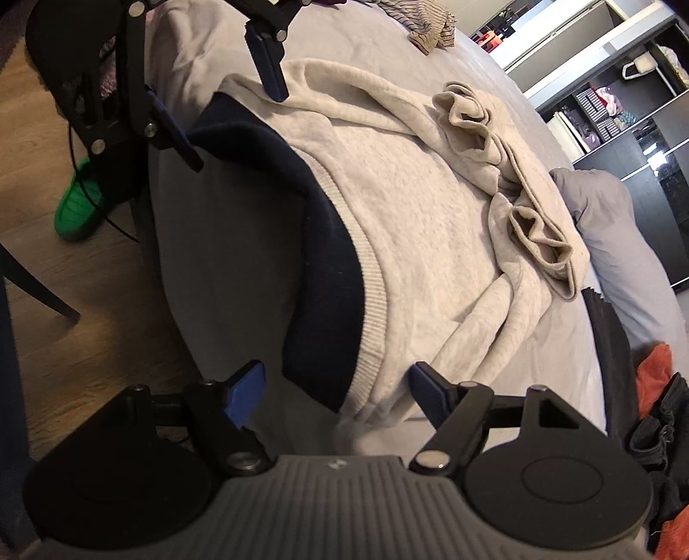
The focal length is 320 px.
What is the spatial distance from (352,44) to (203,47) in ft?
0.66

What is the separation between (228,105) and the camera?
0.15 meters

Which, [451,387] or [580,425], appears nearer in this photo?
[580,425]

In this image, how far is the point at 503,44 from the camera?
8.335ft

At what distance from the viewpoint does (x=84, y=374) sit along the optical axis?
424mm

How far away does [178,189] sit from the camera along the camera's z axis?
223mm

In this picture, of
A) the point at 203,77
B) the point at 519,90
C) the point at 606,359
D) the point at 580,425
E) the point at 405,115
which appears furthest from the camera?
the point at 519,90

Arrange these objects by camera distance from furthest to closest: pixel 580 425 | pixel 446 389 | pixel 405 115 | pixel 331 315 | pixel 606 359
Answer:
pixel 606 359, pixel 405 115, pixel 331 315, pixel 446 389, pixel 580 425

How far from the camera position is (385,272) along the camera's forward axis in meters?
0.15

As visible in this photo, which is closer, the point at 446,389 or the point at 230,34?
the point at 446,389

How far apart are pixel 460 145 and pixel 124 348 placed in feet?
1.96

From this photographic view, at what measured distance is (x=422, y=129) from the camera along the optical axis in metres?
0.26

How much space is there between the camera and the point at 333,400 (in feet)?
0.49

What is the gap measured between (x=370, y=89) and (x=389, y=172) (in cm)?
7.5

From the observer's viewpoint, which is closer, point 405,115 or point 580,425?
point 580,425

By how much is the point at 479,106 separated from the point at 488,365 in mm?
270

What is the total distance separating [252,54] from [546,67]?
426.5 cm

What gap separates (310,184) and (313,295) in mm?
49

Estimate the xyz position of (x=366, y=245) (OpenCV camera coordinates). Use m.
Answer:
(0.013, -0.022, 0.157)

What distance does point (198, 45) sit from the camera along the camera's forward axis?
19.8cm

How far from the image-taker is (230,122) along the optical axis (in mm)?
139

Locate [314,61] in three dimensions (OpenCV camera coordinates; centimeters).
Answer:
(-1.8, -16.5, 19.0)

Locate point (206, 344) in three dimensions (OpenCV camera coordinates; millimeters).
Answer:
(-113, 47, 258)
